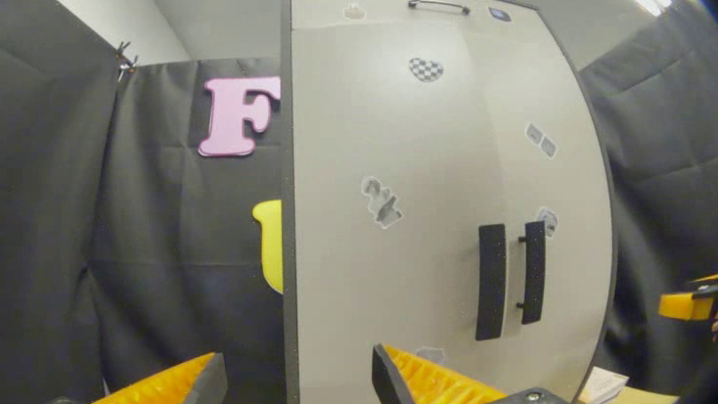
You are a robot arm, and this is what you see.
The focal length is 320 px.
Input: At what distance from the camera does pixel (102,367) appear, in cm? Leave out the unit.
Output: 57.0
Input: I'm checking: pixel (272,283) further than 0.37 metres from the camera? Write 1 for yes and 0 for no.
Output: 1
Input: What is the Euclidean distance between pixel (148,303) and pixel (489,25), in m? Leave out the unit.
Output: 1.116
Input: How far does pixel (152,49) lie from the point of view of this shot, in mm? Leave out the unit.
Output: 1677
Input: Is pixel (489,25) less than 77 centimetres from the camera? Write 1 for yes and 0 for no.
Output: 1
